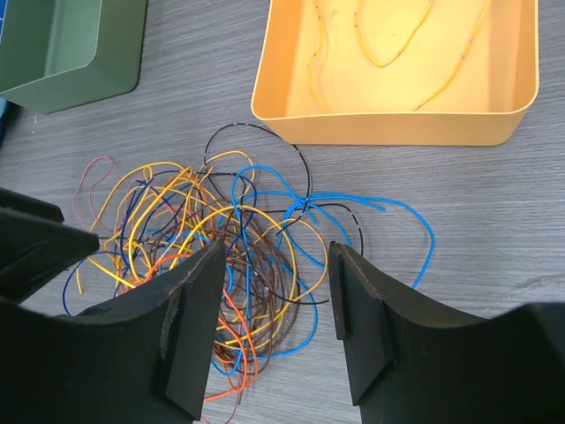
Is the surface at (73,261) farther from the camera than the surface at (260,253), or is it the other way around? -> The surface at (260,253).
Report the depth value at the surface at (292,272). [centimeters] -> ~28.6 centimetres.
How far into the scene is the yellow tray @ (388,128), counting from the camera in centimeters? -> ~24.0 centimetres.
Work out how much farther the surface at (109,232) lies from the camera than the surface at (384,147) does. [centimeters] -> ~10.2 centimetres.
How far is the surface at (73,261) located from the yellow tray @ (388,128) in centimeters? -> ~23.4 centimetres.
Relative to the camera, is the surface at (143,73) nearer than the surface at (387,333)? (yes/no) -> No.
